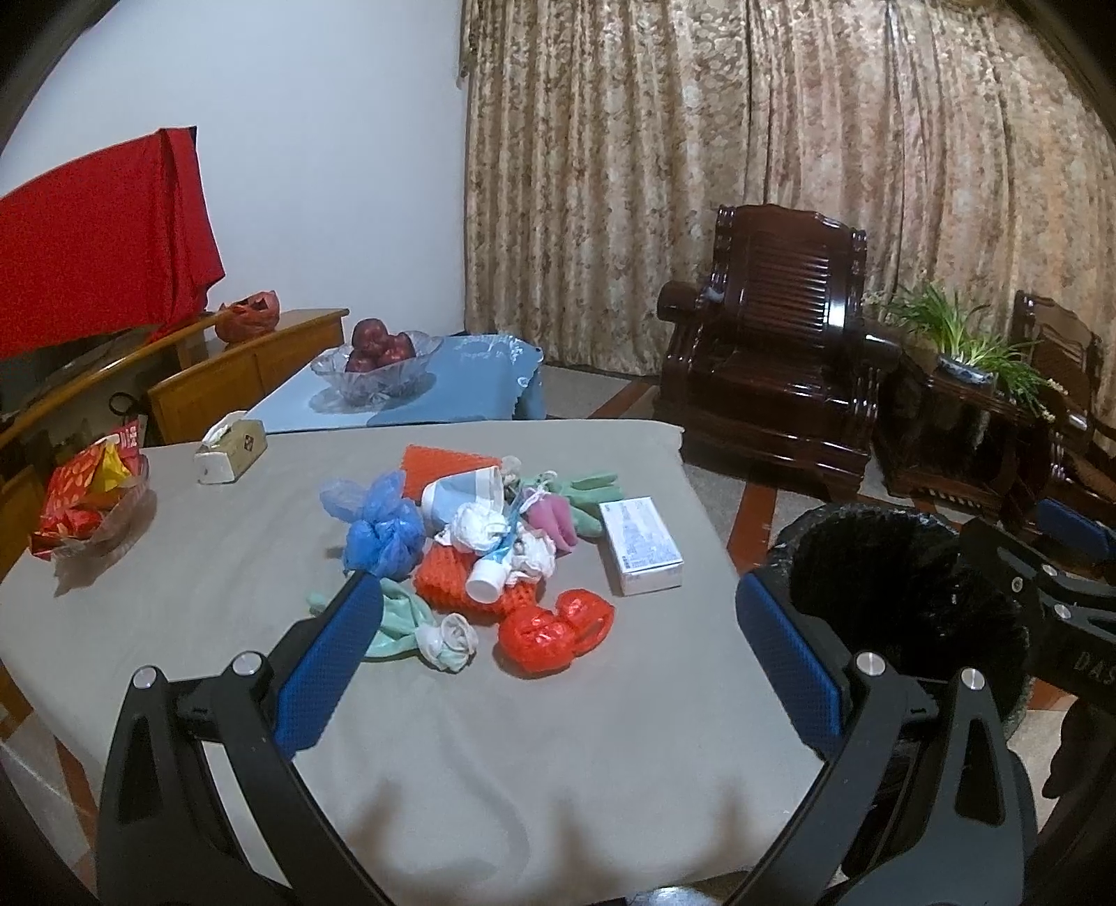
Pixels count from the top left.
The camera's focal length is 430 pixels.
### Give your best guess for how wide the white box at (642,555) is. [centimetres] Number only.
5.8

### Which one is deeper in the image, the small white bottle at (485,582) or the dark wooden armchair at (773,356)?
dark wooden armchair

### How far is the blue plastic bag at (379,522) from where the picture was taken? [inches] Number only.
14.0

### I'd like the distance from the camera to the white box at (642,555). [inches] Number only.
14.4

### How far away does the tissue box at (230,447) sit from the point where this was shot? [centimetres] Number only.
51.0

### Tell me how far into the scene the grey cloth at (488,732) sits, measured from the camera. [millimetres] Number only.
250

